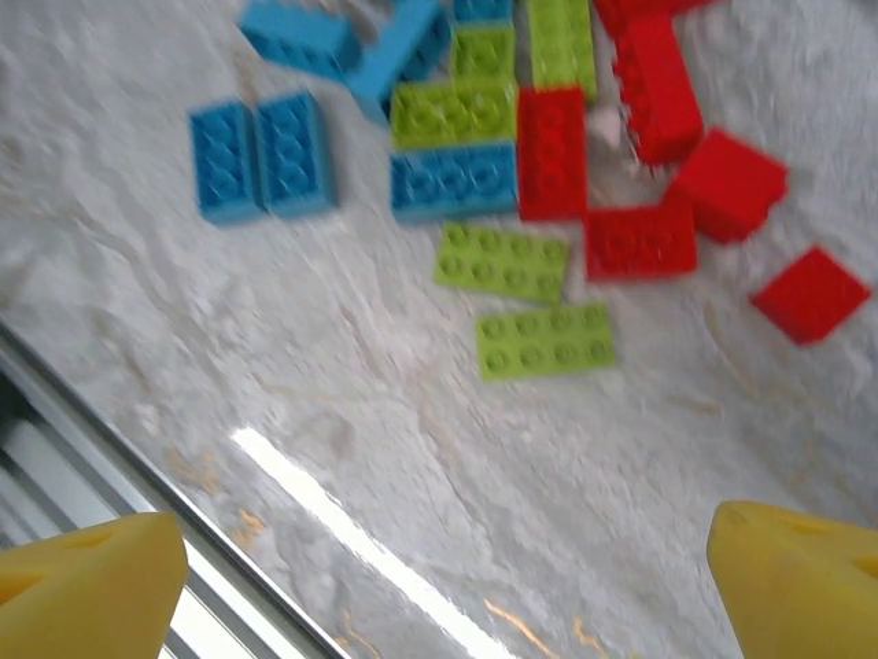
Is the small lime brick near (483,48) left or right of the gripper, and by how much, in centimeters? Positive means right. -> +2.2
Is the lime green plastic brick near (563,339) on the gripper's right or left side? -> right
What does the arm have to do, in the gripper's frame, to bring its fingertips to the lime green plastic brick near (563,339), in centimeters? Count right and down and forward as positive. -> +5.8, +4.1, +15.9
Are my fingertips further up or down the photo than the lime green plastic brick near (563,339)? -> down
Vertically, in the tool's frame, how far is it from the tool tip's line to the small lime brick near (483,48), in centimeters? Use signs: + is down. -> -8.6
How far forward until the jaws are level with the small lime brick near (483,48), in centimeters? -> 24.0
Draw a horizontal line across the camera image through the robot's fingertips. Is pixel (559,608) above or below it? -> below
